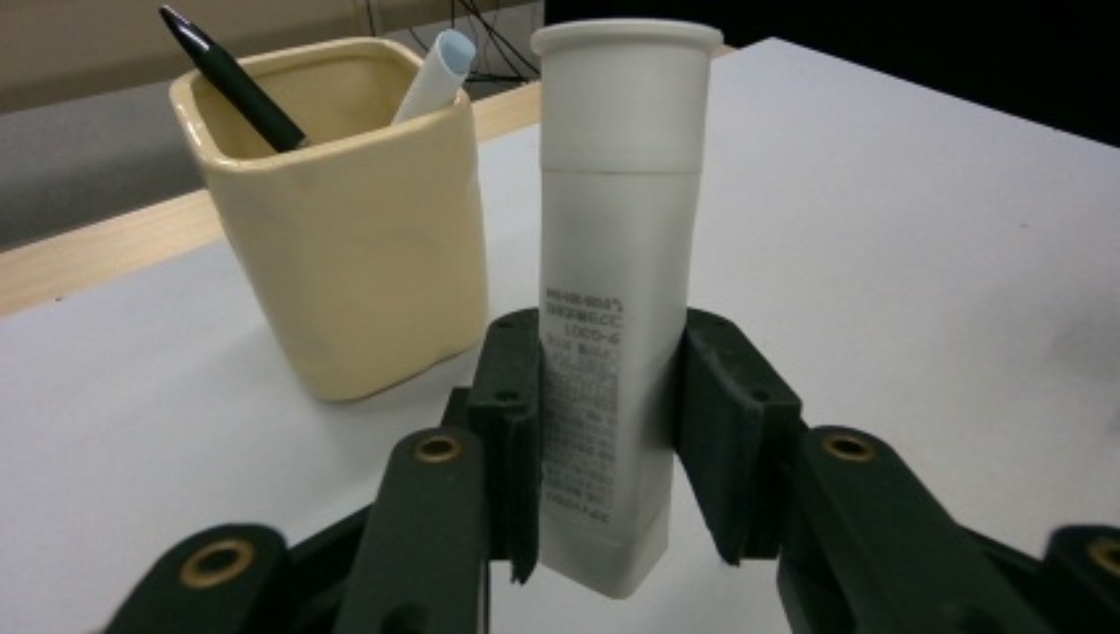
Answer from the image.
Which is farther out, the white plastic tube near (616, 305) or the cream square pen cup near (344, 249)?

The cream square pen cup.

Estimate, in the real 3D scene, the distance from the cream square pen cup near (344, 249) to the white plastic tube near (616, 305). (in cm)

12.3 centimeters.

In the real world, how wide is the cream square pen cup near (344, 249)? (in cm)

8.2 centimeters.

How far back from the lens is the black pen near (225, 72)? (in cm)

19.2 centimeters.

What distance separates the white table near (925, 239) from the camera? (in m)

0.335 meters.

